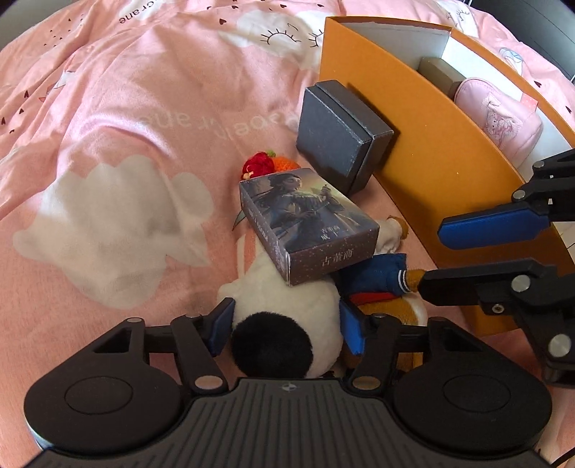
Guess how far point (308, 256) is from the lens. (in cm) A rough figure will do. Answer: 13 centimetres
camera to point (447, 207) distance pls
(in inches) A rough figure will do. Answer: 7 inches
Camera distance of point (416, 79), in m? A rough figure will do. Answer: 0.14 metres
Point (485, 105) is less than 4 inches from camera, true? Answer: No
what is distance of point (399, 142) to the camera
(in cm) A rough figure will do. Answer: 19 centimetres
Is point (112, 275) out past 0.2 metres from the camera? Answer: No
